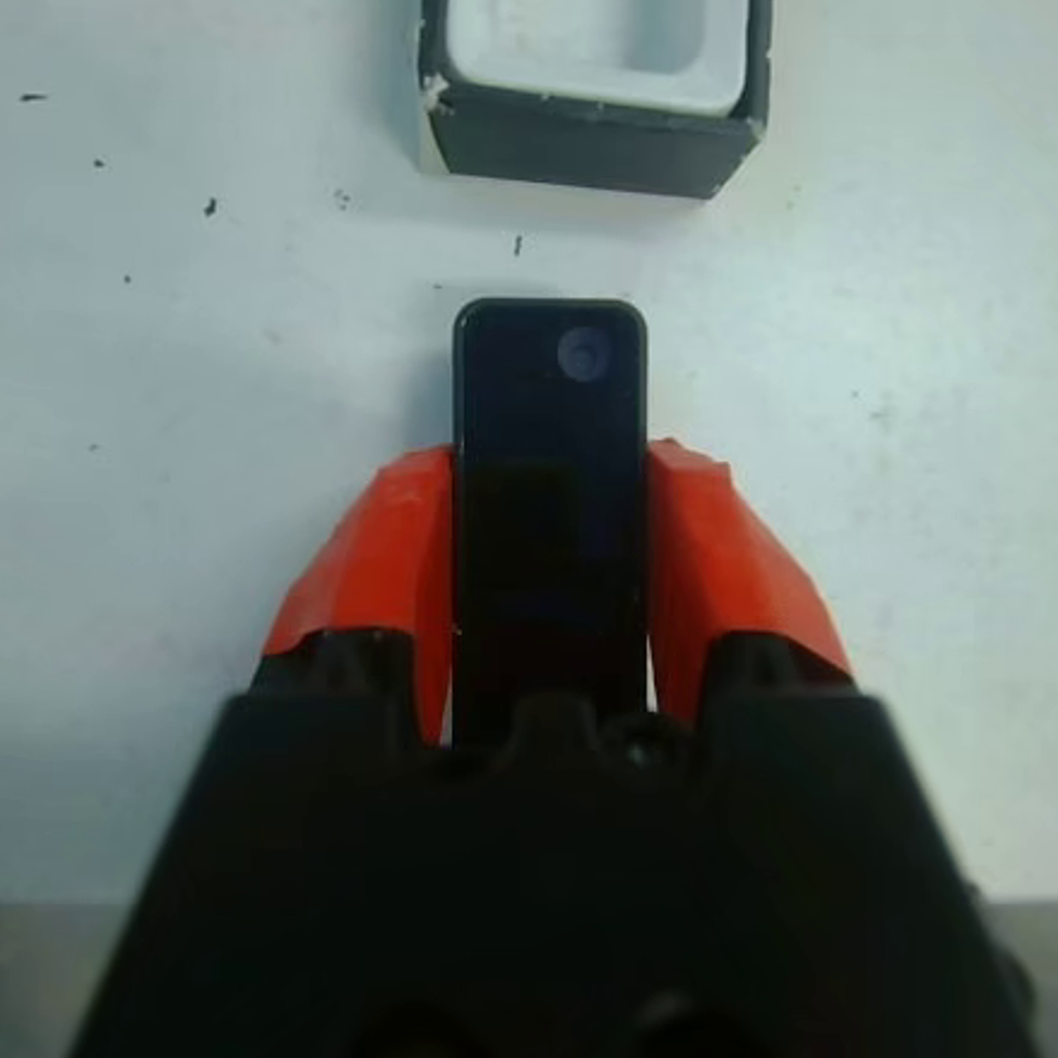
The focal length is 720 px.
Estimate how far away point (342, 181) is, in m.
0.116
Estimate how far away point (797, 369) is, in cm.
12.9
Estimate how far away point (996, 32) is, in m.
0.135
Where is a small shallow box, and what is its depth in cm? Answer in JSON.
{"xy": [597, 34], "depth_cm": 11.5}
